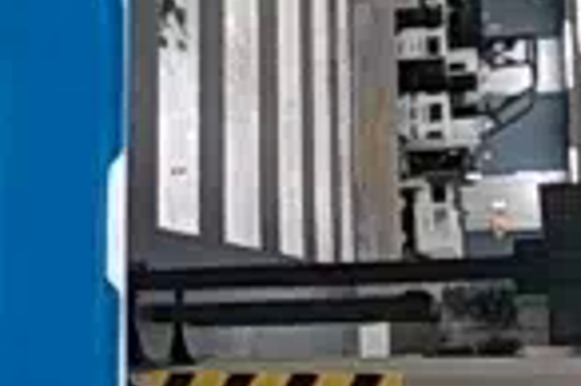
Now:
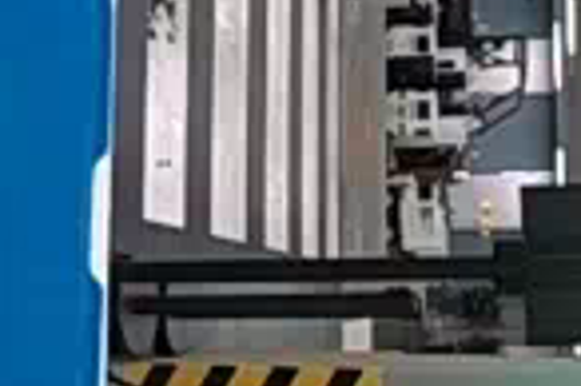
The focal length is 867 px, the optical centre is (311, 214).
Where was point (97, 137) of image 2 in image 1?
[111, 136]
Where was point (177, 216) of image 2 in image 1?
[191, 224]
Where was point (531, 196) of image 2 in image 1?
[550, 193]
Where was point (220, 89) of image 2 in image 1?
[233, 96]
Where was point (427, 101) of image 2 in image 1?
[439, 103]
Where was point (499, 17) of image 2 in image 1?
[509, 17]
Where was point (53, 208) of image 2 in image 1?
[68, 211]
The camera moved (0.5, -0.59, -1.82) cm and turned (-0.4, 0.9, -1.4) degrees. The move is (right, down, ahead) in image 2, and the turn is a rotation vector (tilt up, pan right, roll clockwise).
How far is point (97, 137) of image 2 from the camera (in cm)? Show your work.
Same point in image 1: (111, 136)
Lens distortion: small
Corrected for the turn = (111, 136) rotated by (0.4, -0.9, 1.4) degrees = (99, 125)
Shift in y = 125 - 137 = -12 px
Pixels from centre = 125 - 214 = -89 px
Depth = (focal length * move down - pixels from centre * move ahead) / shift = (867 * (-0.59) - (-89) * (-1.82)) / (-12) = (-511.53 - 161.98) / (-12) = -673.51 / (-12) = 56.1 cm
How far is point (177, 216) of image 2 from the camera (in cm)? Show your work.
Same point in image 1: (191, 224)
Lens distortion: small
Corrected for the turn = (191, 224) rotated by (0.4, -0.9, 1.4) degrees = (177, 215)
Shift in y = 215 - 216 = -1 px, too small to triangulate
Depth: about 319.8 cm
